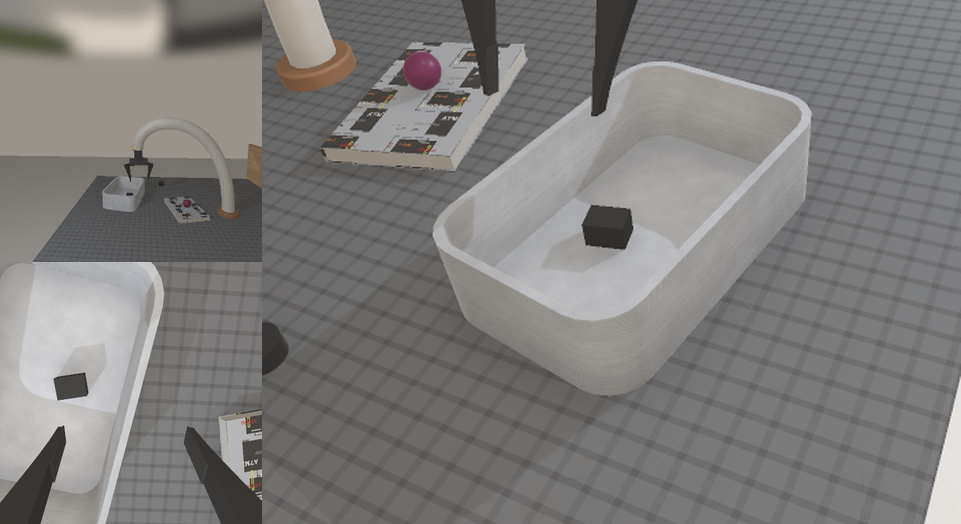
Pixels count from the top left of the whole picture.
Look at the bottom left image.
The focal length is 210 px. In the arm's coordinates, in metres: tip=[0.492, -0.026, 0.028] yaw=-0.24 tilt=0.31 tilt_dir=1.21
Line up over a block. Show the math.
Block: pixel (70, 386)
Going straight down, the gripper lands at: (117, 402)
Offset right in the image ≈ -0.053 m
Offset up in the image ≈ 0.024 m
Image right, in the arm's axes = (cos(yaw), sin(yaw)) = (cos(-0.24), sin(-0.24)) = (0.971, -0.238)
Image up, in the arm's axes = (-sin(yaw), cos(yaw)) = (0.238, 0.971)
Move = offset right × image right + offset up × image up = -0.053 × (0.971, -0.238) + 0.024 × (0.238, 0.971) = (-0.046, 0.036) m
Goal = tip + move = (0.492, -0.026) + (-0.046, 0.036) = (0.446, 0.010) m
Length of the move = √((-0.046)² + 0.036²) = 0.058 m
Lined up before moving (within 0.02 m)? 0.058 ≥ 0.02, so no
